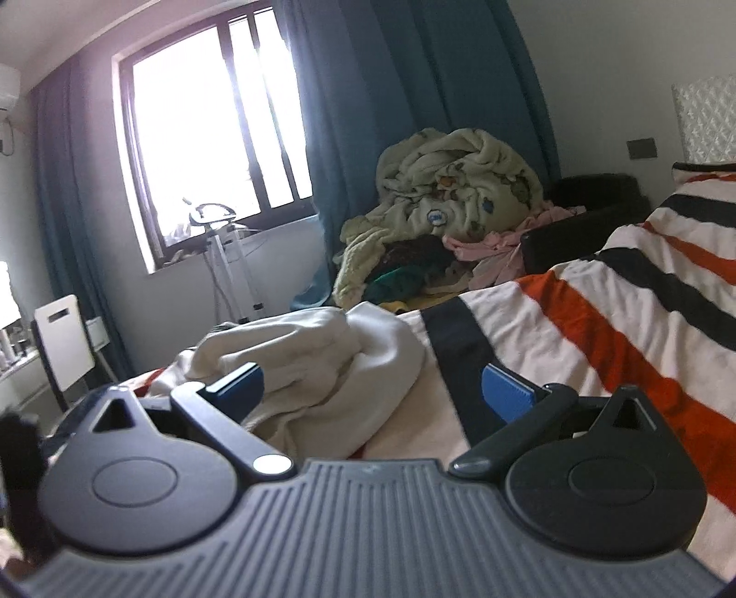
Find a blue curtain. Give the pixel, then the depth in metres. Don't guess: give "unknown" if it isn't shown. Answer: [414, 92], 1.54m
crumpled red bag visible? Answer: No.
